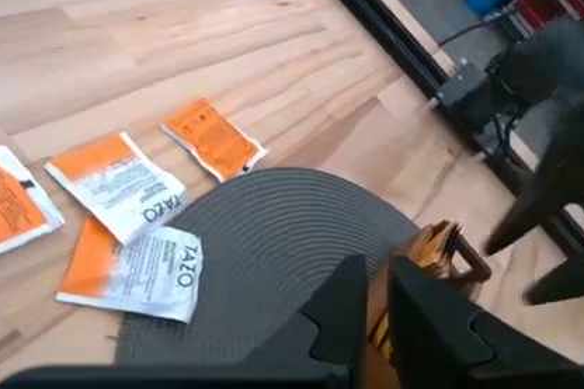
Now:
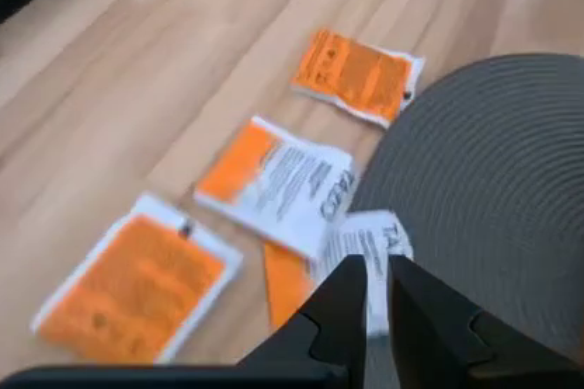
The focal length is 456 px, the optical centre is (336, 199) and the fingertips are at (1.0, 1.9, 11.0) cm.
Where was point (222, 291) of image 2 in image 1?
[35, 237]
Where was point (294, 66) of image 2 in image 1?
[170, 113]
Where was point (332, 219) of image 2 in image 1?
[150, 224]
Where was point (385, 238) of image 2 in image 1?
[184, 252]
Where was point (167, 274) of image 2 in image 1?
out of view
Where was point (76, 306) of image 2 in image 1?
out of view
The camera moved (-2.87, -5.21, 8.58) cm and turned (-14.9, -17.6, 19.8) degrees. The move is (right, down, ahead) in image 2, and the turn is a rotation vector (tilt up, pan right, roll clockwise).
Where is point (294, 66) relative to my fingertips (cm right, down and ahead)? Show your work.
Same point in image 1: (170, 113)
Lens distortion: small
With the camera's turn undone = (170, 113) rotated by (14.9, 17.6, -19.8) degrees = (270, 33)
Parallax in y = 33 - 66 = -33 px
Pixels from centre = 33 - 199 = -166 px
Depth = (focal length * move down - pixels from centre * move ahead) / parallax = (456 * (-5.21) - (-166) * 8.58) / (-33) = (-2375.76 - (-1424.28)) / (-33) = -951.48 / (-33) = 28.8 cm
Right of the camera = (x - centre x) * depth / focal length = (294 - 336) * 28.8 / 456 = -2.7 cm
Down from the camera = (y - centre y) * depth / focal length = (66 - 199) * 28.8 / 456 = -8.4 cm
Offset = (right, down, depth) - fingertips = (-2.7, -8.4, 28.8) - (1.0, 1.9, 11.0) = (-3.7, -10.3, 17.8) cm
If I closed now, would that point be between the fingertips? no
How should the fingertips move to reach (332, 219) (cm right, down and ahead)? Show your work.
Same point in image 1: (150, 224)
Lens distortion: small
With the camera's turn undone = (150, 224) rotated by (14.9, 17.6, -19.8) degrees = (295, 143)
Parallax in y = 143 - 219 = -76 px
Pixels from centre = 143 - 199 = -56 px
Depth = (focal length * move down - pixels from centre * move ahead) / parallax = (456 * (-5.21) - (-56) * 8.58) / (-76) = (-2375.76 - (-480.48)) / (-76) = -1895.28 / (-76) = 24.9 cm
Right of the camera = (x - centre x) * depth / focal length = (332 - 336) * 24.9 / 456 = -0.2 cm
Down from the camera = (y - centre y) * depth / focal length = (219 - 199) * 24.9 / 456 = 1.1 cm
Offset = (right, down, depth) - fingertips = (-0.2, 1.1, 24.9) - (1.0, 1.9, 11.0) = (-1.2, -0.8, 13.9) cm
If I closed now, would that point be between the fingertips? no
